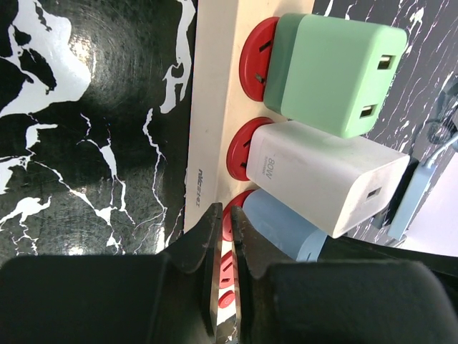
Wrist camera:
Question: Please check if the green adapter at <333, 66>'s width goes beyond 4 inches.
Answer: No

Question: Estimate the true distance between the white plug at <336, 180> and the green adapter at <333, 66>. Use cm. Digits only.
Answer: 4.3

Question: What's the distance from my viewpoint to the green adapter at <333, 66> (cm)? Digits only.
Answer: 10.1

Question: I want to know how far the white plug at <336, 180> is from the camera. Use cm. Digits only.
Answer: 10.8

